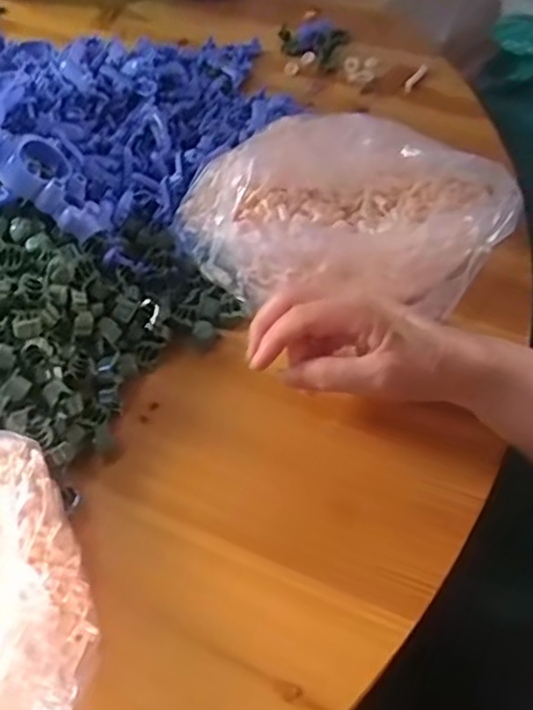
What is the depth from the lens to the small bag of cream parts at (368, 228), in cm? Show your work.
Opposite edges: (179, 207), (519, 220)
Real span across the line of sight ≈ 24.7 cm
Span in the image = √((519 − 179)² + (220 − 207)²) = 340 px
Focal length ≈ 700 px
Depth = focal length × real span ÷ span in the image = 700 × 24.7 ÷ 340 = 50.9 cm
